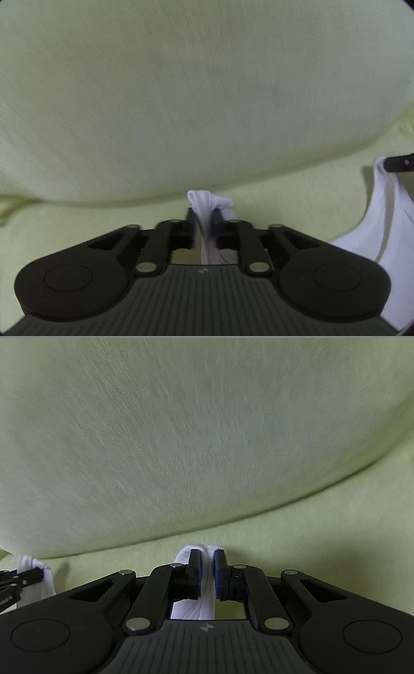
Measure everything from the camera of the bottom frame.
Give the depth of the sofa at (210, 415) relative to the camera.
Looks like 156 millimetres.
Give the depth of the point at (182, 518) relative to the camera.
Looks like 225 millimetres.
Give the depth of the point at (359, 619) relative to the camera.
Looks like 51 millimetres.
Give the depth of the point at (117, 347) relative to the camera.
Looks like 113 millimetres.
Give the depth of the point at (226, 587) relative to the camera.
Looks like 99 millimetres.
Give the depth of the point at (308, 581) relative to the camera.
Looks like 83 millimetres.
